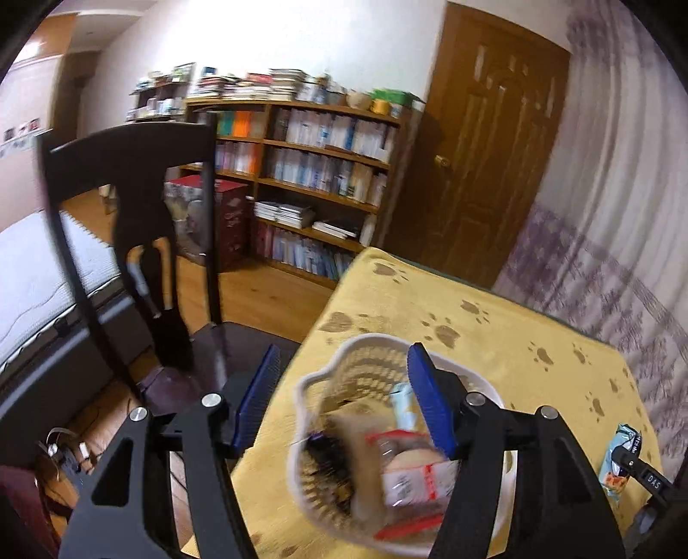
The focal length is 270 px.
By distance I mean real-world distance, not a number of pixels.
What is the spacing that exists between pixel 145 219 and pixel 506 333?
26.66 inches

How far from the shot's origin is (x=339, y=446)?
0.13 m

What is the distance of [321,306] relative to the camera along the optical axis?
5.091 feet

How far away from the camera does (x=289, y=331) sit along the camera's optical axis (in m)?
1.33

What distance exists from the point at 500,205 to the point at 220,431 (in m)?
1.71

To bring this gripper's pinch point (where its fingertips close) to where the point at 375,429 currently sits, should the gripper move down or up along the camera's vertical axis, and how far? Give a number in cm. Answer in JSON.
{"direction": "down", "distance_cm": 5.1}

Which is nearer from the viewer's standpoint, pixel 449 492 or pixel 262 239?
pixel 449 492

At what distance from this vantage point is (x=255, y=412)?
0.08 metres

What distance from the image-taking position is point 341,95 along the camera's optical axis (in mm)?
1212

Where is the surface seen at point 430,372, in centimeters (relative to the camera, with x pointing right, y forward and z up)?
(3.3, 9.1, -3.4)

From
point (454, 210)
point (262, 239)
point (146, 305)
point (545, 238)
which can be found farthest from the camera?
point (262, 239)

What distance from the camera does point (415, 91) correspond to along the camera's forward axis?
3.981 feet

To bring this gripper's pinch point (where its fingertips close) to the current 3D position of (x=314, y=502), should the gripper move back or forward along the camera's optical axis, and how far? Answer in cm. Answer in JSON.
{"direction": "back", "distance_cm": 2.9}

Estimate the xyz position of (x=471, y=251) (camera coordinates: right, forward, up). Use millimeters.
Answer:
(825, 1547, 190)

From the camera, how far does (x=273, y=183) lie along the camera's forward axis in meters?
1.53

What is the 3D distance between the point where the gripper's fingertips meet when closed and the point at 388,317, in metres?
0.22

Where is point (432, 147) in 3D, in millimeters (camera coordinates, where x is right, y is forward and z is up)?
(529, 1345, 782)

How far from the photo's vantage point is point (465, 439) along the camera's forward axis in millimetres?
60

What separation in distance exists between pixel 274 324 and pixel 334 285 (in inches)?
20.54

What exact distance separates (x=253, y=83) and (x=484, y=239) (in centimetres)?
175.4

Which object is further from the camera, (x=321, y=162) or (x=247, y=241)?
(x=247, y=241)

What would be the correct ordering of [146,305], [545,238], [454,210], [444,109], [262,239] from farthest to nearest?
[262,239]
[454,210]
[444,109]
[545,238]
[146,305]

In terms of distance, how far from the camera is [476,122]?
3.888 ft

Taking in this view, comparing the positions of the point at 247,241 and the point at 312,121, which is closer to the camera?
the point at 312,121

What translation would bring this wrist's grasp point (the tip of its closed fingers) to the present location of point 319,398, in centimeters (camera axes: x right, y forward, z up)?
(-1.4, 2.5, -3.9)

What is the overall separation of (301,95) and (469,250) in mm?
1401

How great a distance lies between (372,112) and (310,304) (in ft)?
3.71
